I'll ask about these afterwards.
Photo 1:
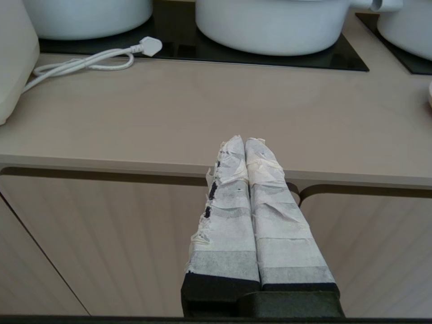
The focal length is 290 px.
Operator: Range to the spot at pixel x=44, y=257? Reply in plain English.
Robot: Looks like 53.3 cm.
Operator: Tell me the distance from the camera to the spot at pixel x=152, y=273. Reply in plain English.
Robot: That's 55.8 cm.
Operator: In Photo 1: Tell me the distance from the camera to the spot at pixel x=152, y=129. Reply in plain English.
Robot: 40.1 cm from the camera.
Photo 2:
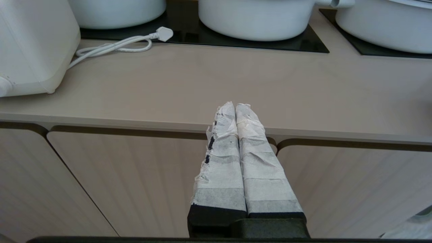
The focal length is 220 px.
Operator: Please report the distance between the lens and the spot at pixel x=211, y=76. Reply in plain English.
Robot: Around 44.7 cm.
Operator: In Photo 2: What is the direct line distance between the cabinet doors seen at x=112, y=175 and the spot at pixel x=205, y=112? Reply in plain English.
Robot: 25.7 cm or so.
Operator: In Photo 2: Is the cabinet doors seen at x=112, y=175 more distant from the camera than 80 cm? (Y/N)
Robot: N
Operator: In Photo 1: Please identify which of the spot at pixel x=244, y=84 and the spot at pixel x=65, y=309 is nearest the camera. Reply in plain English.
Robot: The nearer one is the spot at pixel x=244, y=84.
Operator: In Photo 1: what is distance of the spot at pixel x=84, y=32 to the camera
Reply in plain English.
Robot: Roughly 56.6 cm.
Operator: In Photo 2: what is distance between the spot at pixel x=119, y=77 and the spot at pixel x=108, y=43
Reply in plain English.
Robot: Roughly 15.5 cm in a straight line.
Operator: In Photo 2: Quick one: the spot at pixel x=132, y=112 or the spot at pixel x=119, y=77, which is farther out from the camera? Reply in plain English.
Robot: The spot at pixel x=119, y=77 is farther.
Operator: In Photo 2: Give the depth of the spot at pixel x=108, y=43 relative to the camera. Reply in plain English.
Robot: 52.4 cm from the camera.
